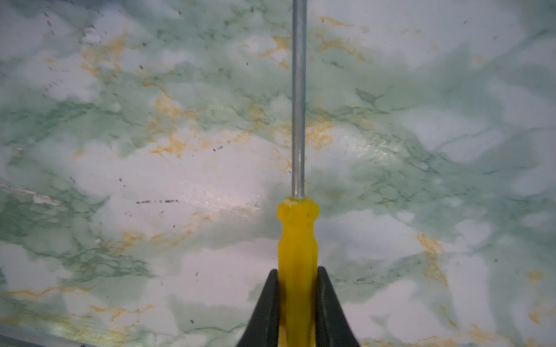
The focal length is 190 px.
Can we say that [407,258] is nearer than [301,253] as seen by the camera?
No

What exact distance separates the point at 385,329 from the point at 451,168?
0.11m

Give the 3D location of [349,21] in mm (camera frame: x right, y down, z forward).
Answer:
(32, -73, 103)

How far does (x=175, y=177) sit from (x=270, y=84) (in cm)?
7.8

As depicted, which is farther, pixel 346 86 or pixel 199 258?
pixel 199 258

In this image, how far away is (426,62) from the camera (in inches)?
4.12

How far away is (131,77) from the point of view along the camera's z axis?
111 millimetres

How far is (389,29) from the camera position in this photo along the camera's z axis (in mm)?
103

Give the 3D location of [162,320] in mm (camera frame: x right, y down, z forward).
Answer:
(-91, 103, 140)

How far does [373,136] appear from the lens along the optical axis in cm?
11.2

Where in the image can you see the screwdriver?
(297, 234)

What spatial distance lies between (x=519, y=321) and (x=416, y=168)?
0.13 metres

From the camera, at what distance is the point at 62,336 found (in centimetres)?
14.4

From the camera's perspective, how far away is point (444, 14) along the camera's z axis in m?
0.10

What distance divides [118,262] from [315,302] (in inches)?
5.46

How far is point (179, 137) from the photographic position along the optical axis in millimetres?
116

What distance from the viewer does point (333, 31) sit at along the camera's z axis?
0.341ft

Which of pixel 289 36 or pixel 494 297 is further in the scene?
pixel 494 297
